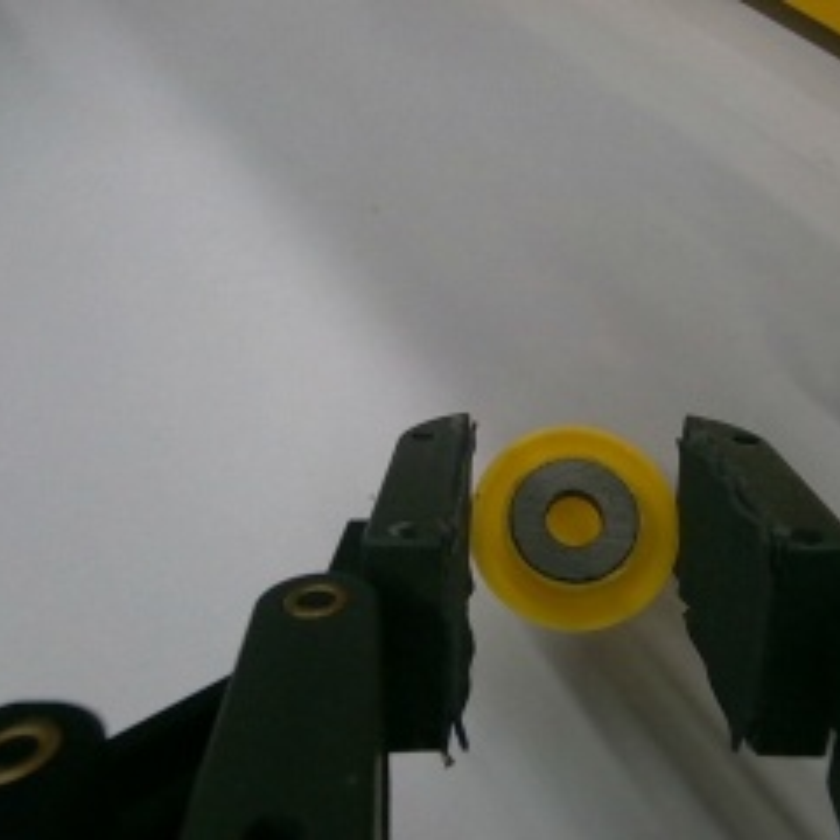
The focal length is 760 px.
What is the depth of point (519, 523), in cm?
8.8
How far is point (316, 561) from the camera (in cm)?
14.0
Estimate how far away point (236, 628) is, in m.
0.136
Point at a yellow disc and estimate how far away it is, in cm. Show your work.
Location: (565, 603)
Edges: (575, 428), (575, 628)
Span in pixels = 628 - 428 = 200 px
Physical span ≈ 2.3 cm
Depth = focal length * physical span / span in pixels = 760 * 2.3 / 200 = 8.7 cm
